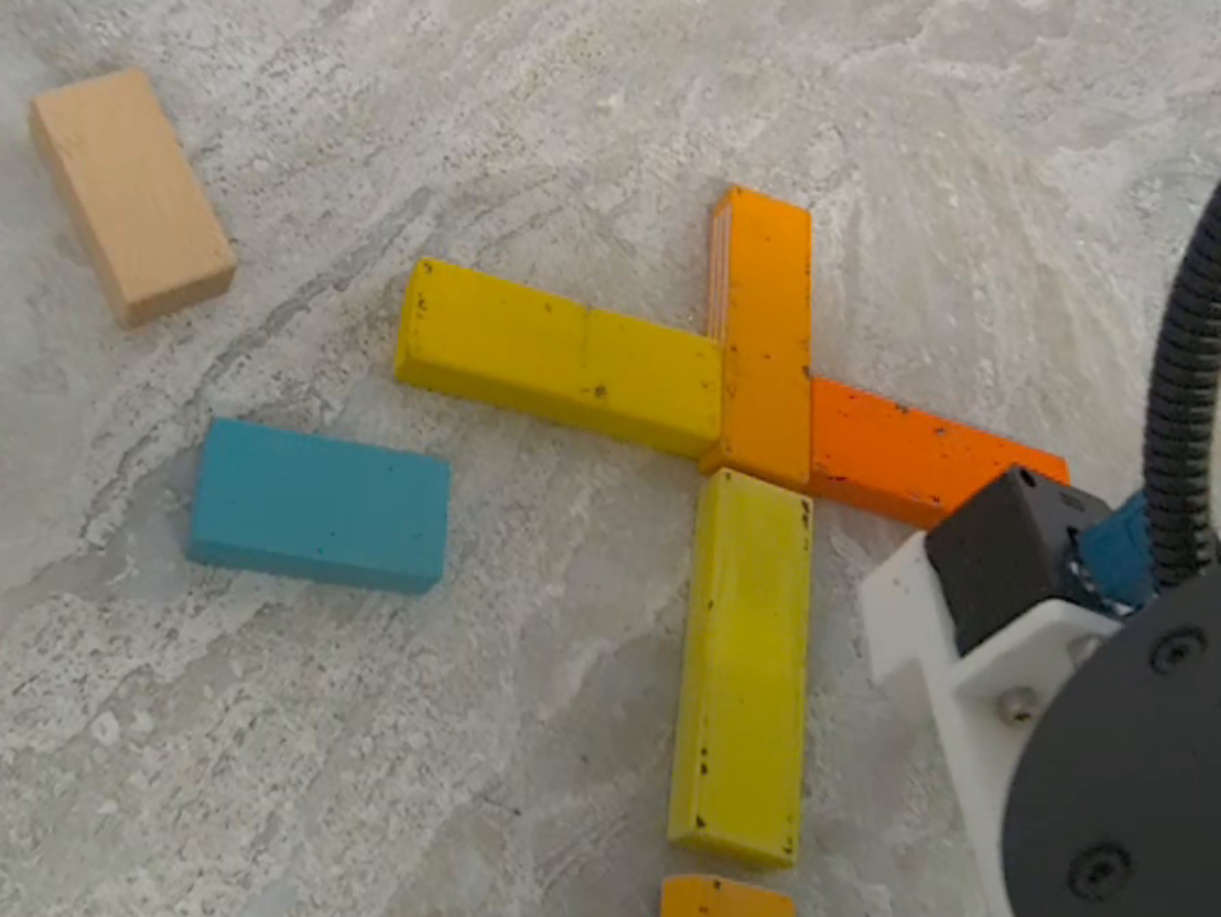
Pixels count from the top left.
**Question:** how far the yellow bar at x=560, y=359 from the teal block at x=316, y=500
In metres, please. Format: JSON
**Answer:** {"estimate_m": 0.076}

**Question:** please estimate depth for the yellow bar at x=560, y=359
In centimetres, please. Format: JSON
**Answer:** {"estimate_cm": 33.3}

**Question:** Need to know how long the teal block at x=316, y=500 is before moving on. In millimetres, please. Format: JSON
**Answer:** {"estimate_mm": 59}

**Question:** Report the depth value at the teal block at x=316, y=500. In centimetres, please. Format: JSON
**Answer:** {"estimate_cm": 29.3}

